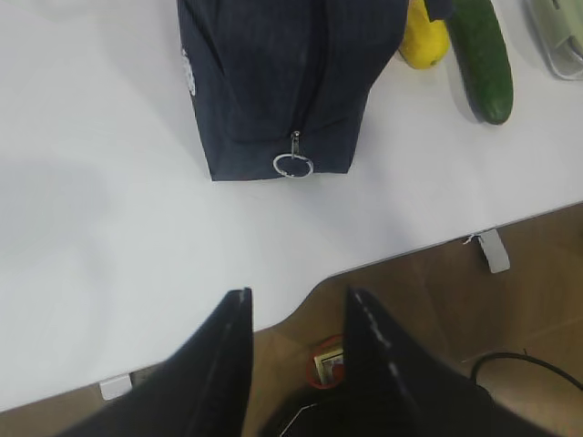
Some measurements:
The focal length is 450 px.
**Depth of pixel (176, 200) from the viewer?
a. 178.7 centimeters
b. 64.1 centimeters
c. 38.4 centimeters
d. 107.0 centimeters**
c.

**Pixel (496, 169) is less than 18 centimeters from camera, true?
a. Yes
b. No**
b.

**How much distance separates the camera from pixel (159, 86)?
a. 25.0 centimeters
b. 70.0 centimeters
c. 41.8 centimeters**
c.

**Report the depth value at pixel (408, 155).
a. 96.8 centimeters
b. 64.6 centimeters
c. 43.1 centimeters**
c.

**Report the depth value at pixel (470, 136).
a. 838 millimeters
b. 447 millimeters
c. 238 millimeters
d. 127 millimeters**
b.

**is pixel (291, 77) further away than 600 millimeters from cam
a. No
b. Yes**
a.

